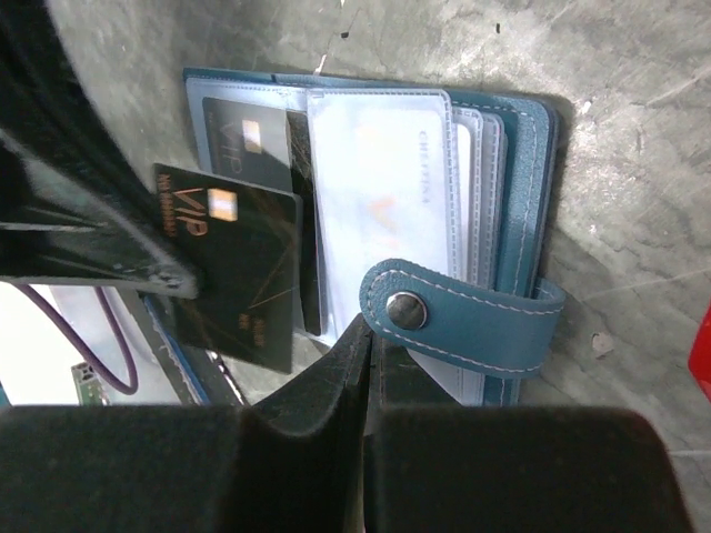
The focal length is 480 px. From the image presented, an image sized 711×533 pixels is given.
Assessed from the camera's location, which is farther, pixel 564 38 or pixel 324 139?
pixel 324 139

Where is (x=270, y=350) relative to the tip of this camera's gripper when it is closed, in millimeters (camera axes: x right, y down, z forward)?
(-40, 16, 49)

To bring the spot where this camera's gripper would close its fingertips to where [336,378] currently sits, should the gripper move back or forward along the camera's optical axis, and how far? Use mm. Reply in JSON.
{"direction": "back", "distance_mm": 56}

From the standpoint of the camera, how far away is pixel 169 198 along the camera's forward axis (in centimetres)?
17.4

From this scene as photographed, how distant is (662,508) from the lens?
2.8cm

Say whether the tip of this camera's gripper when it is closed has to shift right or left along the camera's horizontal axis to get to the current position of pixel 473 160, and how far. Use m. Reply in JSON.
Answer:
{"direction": "right", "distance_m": 0.021}

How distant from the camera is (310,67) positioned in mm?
158

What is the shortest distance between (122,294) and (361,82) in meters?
0.374

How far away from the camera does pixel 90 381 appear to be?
31.34 inches

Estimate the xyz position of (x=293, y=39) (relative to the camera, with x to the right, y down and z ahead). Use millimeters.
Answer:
(-20, -75, 160)

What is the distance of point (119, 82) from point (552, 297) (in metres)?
0.289

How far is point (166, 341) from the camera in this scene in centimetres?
38.3

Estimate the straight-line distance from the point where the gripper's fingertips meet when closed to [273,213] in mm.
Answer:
52

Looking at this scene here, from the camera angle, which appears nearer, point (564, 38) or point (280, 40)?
point (564, 38)

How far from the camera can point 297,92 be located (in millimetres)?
148

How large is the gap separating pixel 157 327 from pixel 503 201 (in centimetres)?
34.6

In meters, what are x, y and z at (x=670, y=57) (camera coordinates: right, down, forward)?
(0.056, -0.038, 0.081)

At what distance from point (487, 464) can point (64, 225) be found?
186 mm

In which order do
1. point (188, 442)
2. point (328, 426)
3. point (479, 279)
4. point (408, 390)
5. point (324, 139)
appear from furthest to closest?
point (324, 139), point (479, 279), point (408, 390), point (328, 426), point (188, 442)

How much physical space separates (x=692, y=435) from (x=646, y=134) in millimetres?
66

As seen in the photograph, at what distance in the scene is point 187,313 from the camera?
0.201m

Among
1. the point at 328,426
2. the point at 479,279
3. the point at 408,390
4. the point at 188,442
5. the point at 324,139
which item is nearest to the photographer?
the point at 188,442

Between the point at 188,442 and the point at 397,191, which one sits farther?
the point at 397,191

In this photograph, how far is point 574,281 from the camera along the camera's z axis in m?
0.109

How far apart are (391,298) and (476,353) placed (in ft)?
0.074

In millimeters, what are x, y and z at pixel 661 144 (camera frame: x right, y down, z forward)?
(58, -23, 87)

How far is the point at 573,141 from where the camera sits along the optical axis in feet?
0.326
